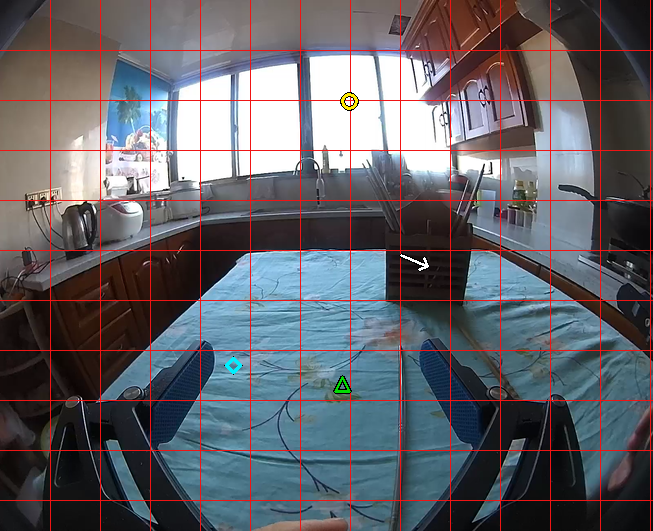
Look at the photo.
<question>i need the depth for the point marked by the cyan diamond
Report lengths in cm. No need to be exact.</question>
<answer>26</answer>
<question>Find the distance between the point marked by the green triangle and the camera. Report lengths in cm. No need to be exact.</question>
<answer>23</answer>
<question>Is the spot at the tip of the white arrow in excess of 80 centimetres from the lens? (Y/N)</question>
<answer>N</answer>
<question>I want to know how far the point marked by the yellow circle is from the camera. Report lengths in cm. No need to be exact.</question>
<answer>182</answer>
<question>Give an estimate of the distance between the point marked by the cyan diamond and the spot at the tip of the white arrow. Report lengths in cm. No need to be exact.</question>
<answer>32</answer>
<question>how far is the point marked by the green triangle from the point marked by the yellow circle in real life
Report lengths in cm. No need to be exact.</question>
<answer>224</answer>
